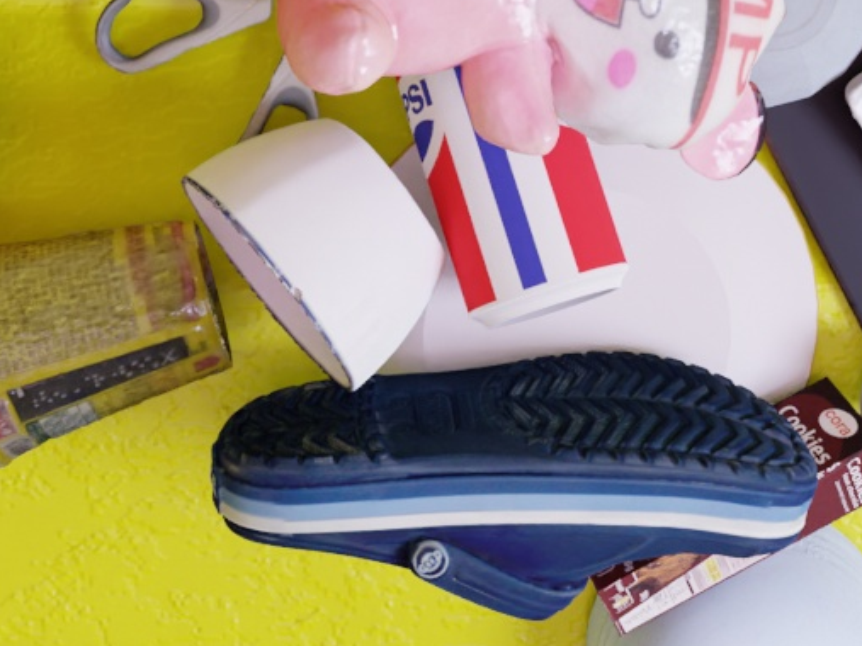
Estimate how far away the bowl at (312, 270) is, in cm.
65.7
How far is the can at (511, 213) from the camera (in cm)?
66.0
